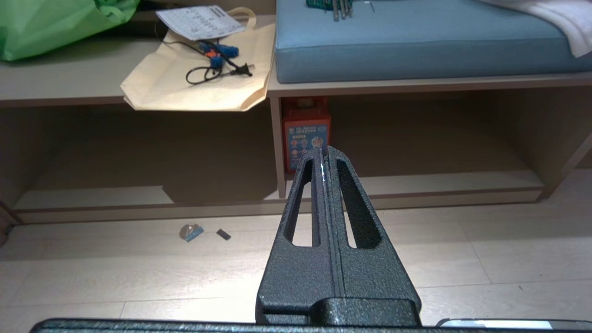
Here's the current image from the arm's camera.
**Check which of the spot at pixel (x=36, y=73) and the spot at pixel (x=419, y=108) is farther from the camera.**
the spot at pixel (x=419, y=108)

**Who's farther from the camera here, the spot at pixel (x=164, y=83) or the spot at pixel (x=58, y=188)?**
the spot at pixel (x=58, y=188)

**What depth would a depth sensor at the camera report for the spot at pixel (x=490, y=39) in inches?**
24.4 inches

**Work out how far the spot at pixel (x=126, y=43) is from the camera's viewpoint. (Unit: inches)**
32.9 inches

